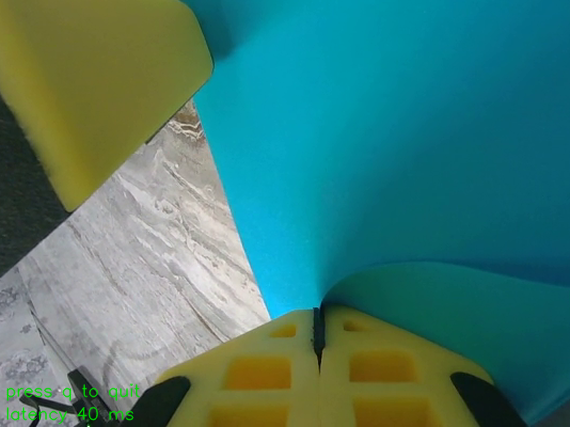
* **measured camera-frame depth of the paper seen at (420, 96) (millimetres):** 61
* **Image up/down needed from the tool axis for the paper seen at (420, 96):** up
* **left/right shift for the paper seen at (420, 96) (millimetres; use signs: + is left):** -14
